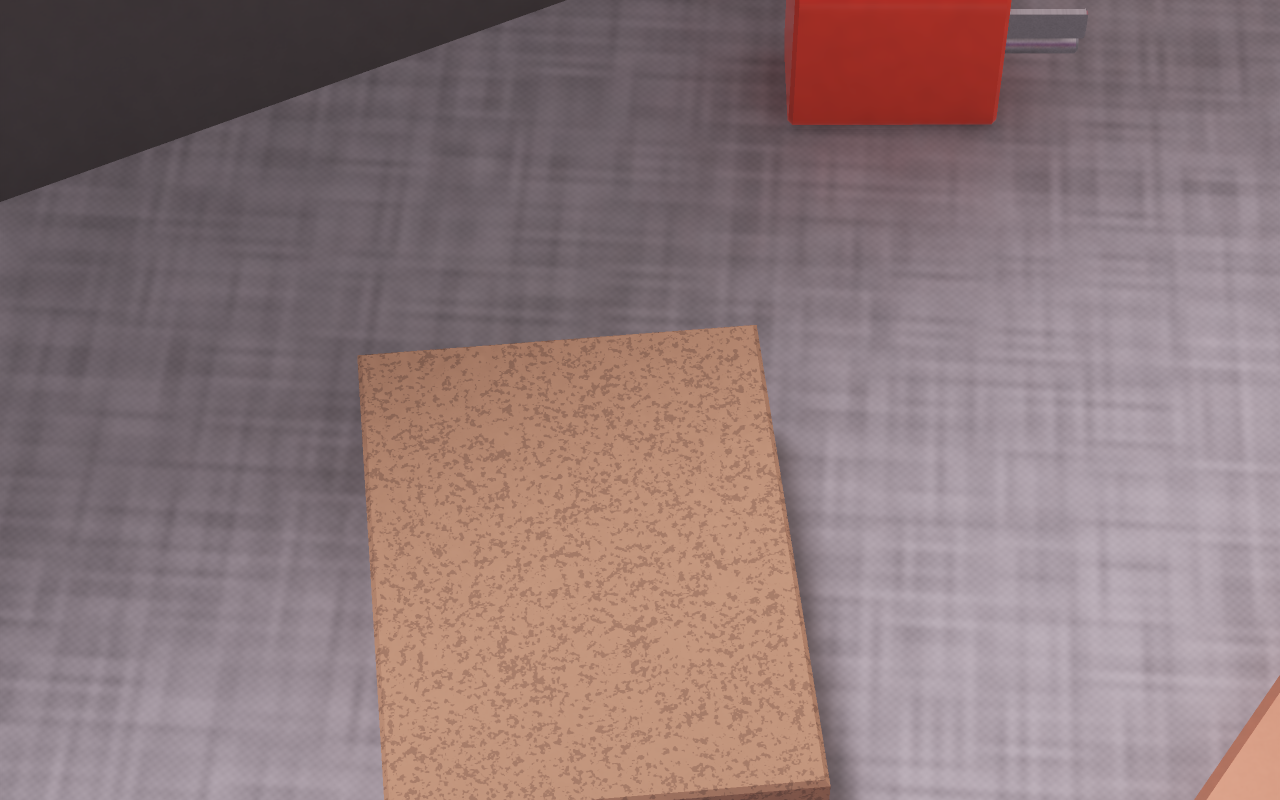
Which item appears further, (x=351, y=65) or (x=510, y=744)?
(x=351, y=65)

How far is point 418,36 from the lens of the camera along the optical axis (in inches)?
24.78

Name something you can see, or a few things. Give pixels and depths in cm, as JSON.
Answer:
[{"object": "plug", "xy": [911, 58], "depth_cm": 60.3}]

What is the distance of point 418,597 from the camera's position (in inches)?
20.56

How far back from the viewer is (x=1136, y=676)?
21.38 inches

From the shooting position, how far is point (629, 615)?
52.0 centimetres

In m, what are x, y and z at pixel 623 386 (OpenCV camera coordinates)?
(-0.003, -0.002, 0.549)

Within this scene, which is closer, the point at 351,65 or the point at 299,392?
the point at 299,392

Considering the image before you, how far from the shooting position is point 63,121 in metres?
0.601

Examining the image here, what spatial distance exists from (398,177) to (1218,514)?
0.546ft

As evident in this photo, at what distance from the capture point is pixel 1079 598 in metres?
0.553

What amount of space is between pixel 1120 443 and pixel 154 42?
0.191m

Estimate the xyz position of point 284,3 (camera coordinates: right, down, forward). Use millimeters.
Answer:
(-67, -74, 606)

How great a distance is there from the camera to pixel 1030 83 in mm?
628

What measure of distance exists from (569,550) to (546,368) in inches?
1.51

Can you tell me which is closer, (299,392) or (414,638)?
(414,638)

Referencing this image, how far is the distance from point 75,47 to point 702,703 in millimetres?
177

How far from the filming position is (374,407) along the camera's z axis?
1.792ft
